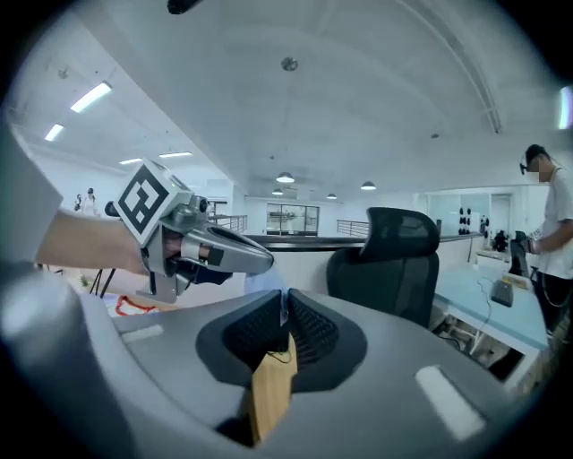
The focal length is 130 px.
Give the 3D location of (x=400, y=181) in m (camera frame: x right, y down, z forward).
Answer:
(4.287, -1.592, 4.038)

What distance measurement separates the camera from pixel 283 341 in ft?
0.980

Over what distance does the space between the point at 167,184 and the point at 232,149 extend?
147.85 inches

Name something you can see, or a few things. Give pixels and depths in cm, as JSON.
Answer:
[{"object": "black office chair", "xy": [395, 261], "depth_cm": 38.7}]

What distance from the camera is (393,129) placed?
260.7 centimetres

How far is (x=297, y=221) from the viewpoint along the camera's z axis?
7471 millimetres

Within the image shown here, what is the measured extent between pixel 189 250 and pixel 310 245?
39.6 cm

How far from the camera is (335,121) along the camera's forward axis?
2.832 metres

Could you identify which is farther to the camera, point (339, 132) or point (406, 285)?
point (339, 132)

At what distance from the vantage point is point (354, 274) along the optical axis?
382 millimetres

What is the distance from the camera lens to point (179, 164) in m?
4.434

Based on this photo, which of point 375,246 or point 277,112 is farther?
point 277,112

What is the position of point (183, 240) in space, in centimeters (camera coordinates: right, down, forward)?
(-11.4, 1.8, 13.0)

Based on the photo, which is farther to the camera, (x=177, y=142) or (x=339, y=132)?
(x=177, y=142)

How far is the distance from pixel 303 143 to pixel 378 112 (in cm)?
240.3

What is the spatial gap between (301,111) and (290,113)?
260mm

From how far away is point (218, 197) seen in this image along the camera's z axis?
483.8cm

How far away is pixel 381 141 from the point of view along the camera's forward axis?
3.230 metres
